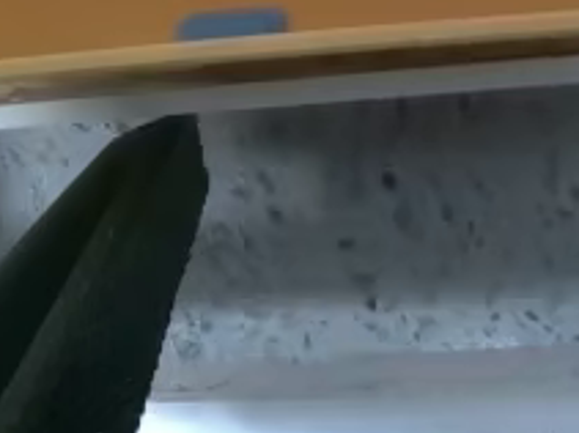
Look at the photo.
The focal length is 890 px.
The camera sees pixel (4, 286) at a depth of 0.093 metres.
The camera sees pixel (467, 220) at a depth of 0.156 metres.
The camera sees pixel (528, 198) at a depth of 0.152 metres.
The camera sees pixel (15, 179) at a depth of 0.181 metres.
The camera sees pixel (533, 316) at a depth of 0.156 metres.
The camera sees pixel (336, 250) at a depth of 0.165 metres.
